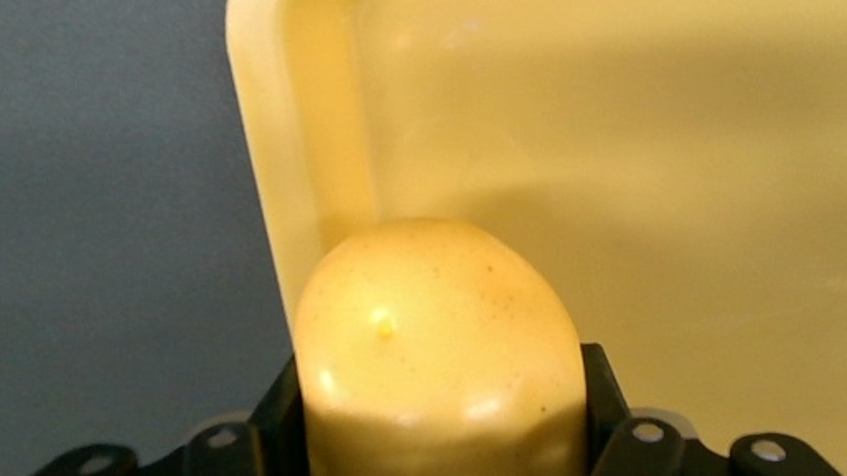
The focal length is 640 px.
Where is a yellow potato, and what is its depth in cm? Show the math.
Position in the image: (439, 346)
Opposite edges: (300, 383), (584, 383)
Size in pixels = 584 - 300 = 284 px
Actual size: about 5.6 cm
Distance = focal length * actual size / size in pixels = 640 * 5.6 / 284 = 12.6 cm
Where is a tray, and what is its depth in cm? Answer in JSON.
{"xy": [706, 66], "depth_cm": 18.4}
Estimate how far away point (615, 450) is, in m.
0.11
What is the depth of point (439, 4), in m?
0.18
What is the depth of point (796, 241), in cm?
19.8
